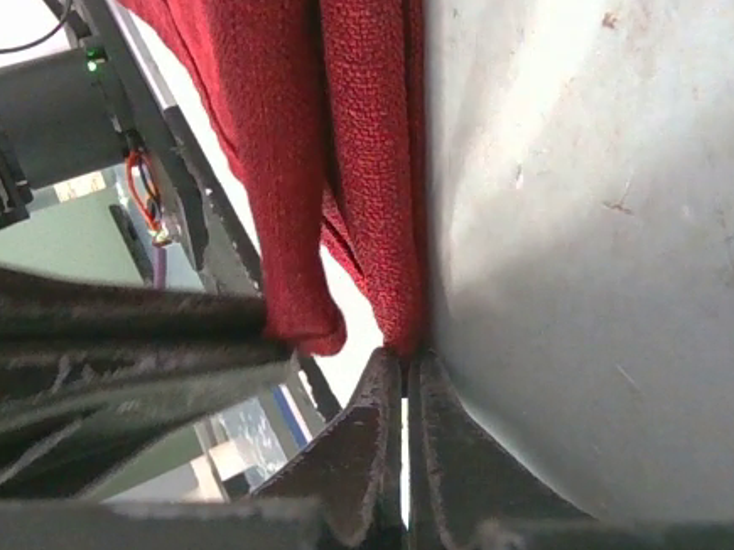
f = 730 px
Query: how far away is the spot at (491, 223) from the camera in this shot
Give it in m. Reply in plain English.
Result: The camera is separated from the spot at (491, 223) by 0.106 meters.
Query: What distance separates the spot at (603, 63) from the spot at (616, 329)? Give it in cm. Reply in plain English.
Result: Straight-line distance, the spot at (603, 63) to the spot at (616, 329): 3.3 centimeters.
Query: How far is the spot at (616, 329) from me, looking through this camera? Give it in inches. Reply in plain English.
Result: The camera is separated from the spot at (616, 329) by 3.4 inches.
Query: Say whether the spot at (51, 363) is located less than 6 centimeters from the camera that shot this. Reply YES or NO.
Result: NO
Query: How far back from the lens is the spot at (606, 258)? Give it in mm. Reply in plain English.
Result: In this image, the depth of the spot at (606, 258) is roughly 84 millimeters.
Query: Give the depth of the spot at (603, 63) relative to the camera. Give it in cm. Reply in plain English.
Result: The spot at (603, 63) lies at roughly 7.3 centimeters from the camera.
